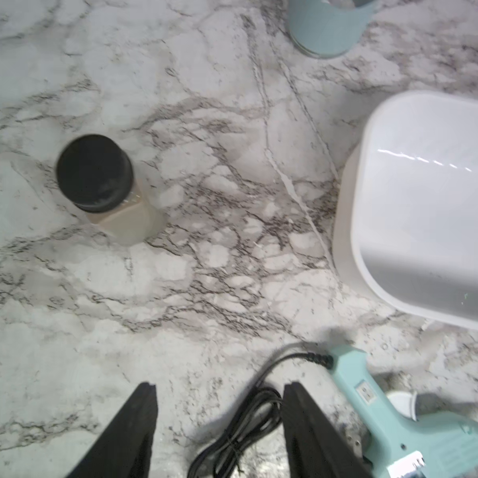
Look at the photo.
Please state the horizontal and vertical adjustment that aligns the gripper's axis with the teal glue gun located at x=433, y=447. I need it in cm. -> Right by 16.9 centimetres and down by 13.6 centimetres.
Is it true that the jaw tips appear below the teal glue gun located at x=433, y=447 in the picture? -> No.
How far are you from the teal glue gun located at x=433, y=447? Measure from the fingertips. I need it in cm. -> Roughly 22.4 centimetres.
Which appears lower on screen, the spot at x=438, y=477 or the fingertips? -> The spot at x=438, y=477.
